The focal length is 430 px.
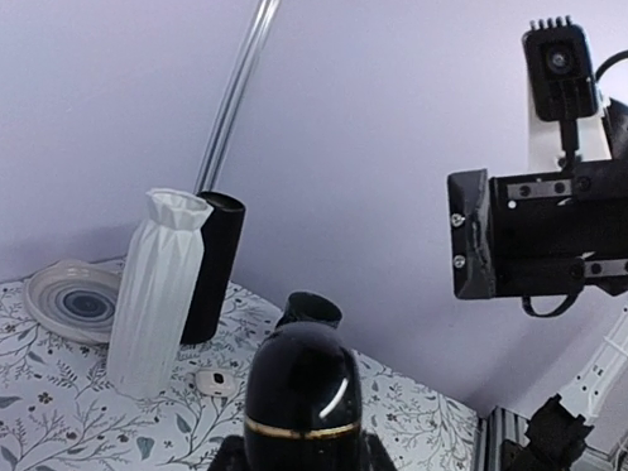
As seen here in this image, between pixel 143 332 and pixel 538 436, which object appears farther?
pixel 538 436

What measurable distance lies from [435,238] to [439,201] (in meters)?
0.07

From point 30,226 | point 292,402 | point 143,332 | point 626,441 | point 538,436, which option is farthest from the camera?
point 626,441

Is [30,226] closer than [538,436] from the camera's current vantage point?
No

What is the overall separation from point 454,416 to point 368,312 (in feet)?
0.84

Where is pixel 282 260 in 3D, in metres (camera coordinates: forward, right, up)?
(0.871, -0.064, -0.051)

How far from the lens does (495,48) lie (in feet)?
2.17

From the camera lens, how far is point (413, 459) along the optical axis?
52.5cm

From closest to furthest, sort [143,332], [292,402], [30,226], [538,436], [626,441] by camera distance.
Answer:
[292,402], [143,332], [538,436], [30,226], [626,441]

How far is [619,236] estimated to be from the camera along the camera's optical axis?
7.54 inches

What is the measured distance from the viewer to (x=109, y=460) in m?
0.35

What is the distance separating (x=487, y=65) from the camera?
2.210ft

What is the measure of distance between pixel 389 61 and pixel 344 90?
0.10 metres

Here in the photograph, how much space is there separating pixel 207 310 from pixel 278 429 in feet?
1.79

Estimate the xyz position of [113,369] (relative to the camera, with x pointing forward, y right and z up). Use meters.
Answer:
(0.445, -0.231, -0.155)

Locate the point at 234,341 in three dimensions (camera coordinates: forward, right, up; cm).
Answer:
(65.1, -12.3, -16.6)

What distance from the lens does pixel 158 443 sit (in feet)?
1.32

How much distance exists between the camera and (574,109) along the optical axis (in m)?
0.19

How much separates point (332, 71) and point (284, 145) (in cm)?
17.4

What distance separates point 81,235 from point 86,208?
0.05 metres

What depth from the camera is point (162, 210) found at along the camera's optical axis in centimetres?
39.6

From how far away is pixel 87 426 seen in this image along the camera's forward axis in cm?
38.1

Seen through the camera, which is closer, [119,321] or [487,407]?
[119,321]
